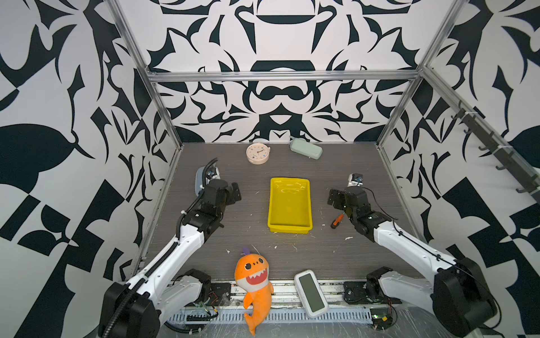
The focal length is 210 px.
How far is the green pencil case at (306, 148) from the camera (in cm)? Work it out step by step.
Endpoints: (289, 141), (322, 154)
Physical span ≈ 19.9 cm
Apparent span = √((322 − 289)² + (154 − 141)²) = 35 px
Depth = focal length × physical span / apparent span = 210 × 19.9 / 35 = 119.4 cm
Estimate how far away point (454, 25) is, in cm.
78.8
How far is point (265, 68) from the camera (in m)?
0.949
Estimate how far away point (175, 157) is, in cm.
124.1
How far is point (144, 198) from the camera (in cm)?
96.7
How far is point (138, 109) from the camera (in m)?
0.909
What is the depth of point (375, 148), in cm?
124.2
